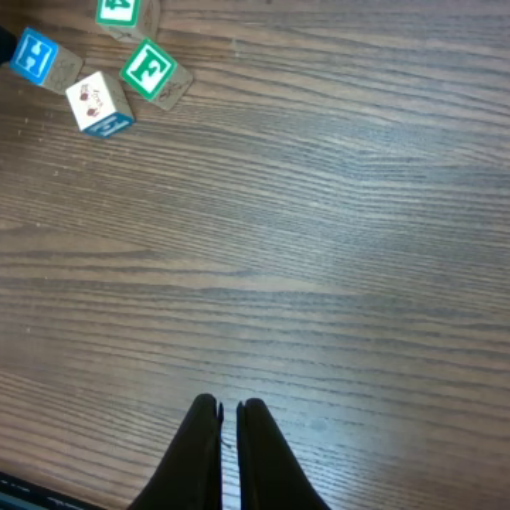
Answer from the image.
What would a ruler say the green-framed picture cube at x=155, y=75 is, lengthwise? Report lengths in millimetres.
Around 40 millimetres

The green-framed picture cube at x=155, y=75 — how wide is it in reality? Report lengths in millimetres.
Around 29 millimetres

